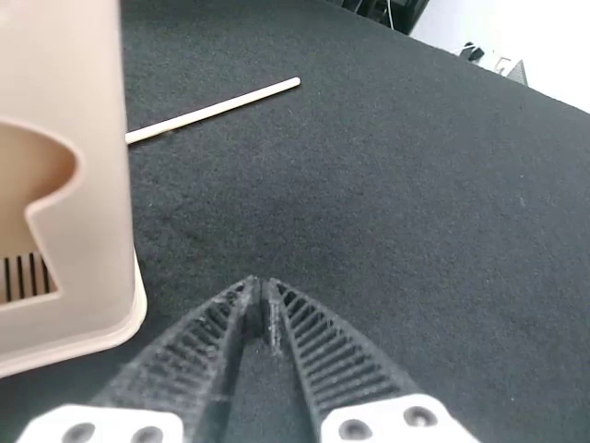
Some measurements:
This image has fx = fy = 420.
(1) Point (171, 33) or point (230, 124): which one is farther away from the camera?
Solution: Of point (171, 33) and point (230, 124), the more remote from the camera is point (171, 33).
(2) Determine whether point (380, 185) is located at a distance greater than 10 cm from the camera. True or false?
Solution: true
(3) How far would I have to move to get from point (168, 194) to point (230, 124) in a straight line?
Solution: As the crow flies, point (168, 194) to point (230, 124) is 6.7 cm.
